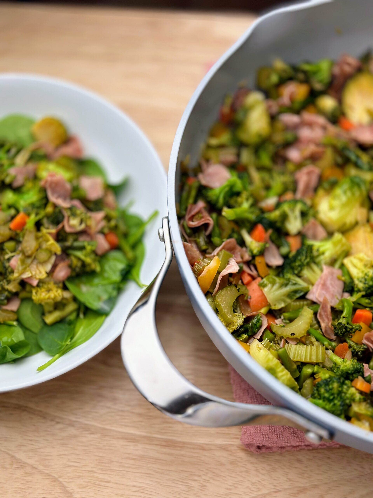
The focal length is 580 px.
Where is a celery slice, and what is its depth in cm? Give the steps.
Position in the image: (306, 353)
Edges: (285, 348), (324, 355)
Apparent size = √((324 − 285)² + (355 − 348)²) = 40 px
True size ≈ 3.3 cm
Distance = focal length × true size ÷ apparent size = 580 × 3.3 ÷ 40 = 47.9 cm
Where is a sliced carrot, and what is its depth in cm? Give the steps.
Position in the image: (256, 295)
Edges: (253, 280), (258, 310)
Apparent size = √((258 − 253)² + (310 − 280)²) = 30 px
True size ≈ 2.6 cm
Distance = focal length × true size ÷ apparent size = 580 × 2.6 ÷ 30 = 50.3 cm
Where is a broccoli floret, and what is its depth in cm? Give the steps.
Position in the image: (335, 395)
Edges: (312, 392), (364, 399)
Apparent size = √((364 − 312)² + (399 − 392)²) = 52 px
True size ≈ 4.1 cm
Distance = focal length × true size ÷ apparent size = 580 × 4.1 ÷ 52 = 45.7 cm
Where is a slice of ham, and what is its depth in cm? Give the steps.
Position in the image: (326, 318)
Edges: (323, 297), (328, 338)
Apparent size = √((328 − 323)² + (338 − 297)²) = 41 px
True size ≈ 3.6 cm
Distance = focal length × true size ÷ apparent size = 580 × 3.6 ÷ 41 = 50.9 cm
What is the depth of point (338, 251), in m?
0.546
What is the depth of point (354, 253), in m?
0.553
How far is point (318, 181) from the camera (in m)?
0.602
